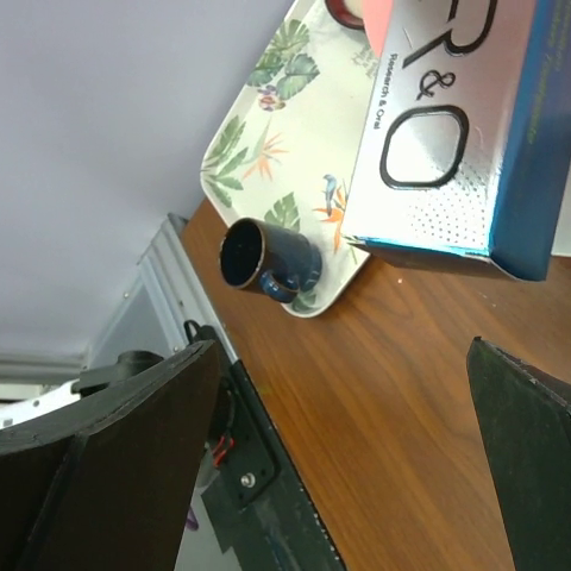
toward the dark cup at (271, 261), the camera-relative depth direction for the toothpaste box at (462, 167): farther
Best lateral move for the gripper to clear the dark cup: right.
The horizontal direction the dark cup must move in the image to reach the toothpaste box at (462, 167) is right.
